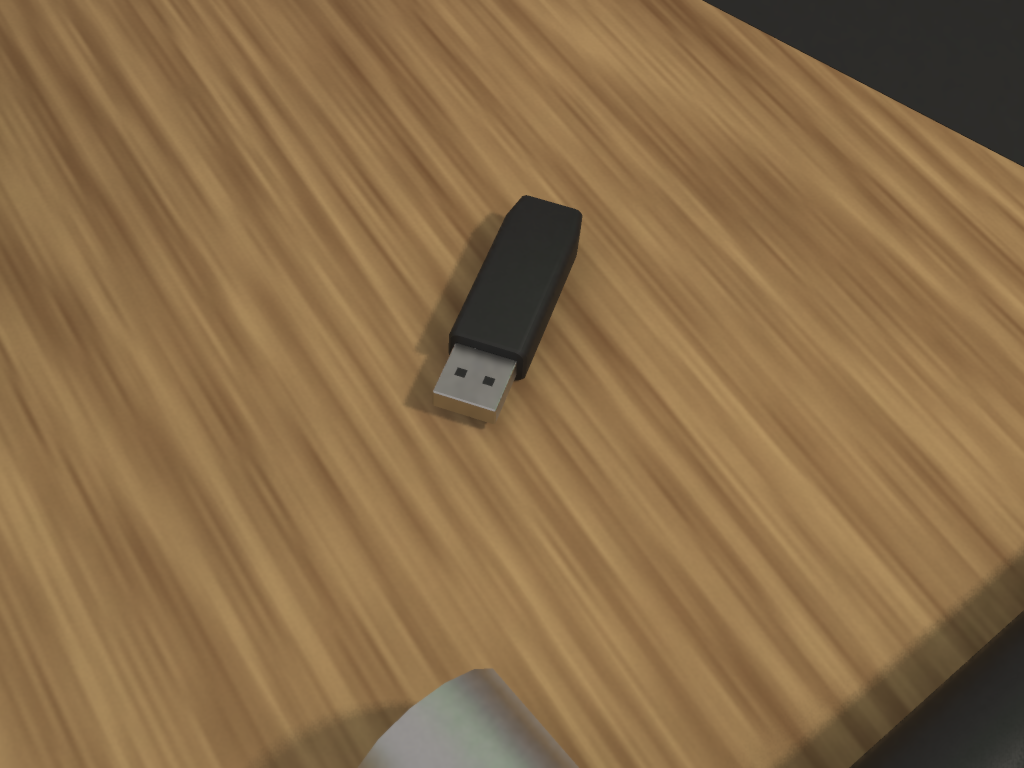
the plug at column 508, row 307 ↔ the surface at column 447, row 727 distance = 91 mm.
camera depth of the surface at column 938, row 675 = 229 mm.
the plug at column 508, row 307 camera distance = 258 mm.
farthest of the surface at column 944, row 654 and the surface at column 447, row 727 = The surface at column 944, row 654.
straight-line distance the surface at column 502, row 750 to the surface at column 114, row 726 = 66 mm.
